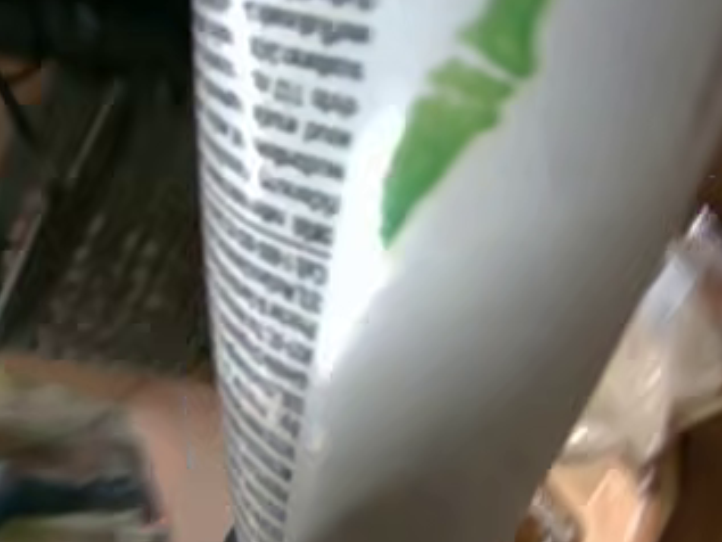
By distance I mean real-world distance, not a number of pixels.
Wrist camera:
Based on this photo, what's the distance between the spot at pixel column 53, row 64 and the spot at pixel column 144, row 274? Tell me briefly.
Around 27.5 cm.
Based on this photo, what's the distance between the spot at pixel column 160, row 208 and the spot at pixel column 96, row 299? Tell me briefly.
Around 8.8 cm.
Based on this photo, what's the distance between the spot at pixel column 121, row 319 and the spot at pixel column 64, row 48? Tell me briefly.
Around 31.1 cm.
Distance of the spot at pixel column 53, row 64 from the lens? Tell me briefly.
I'd estimate 32.2 cm.
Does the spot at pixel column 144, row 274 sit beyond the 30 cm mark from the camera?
yes
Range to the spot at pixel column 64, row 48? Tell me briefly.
31.4 cm from the camera.
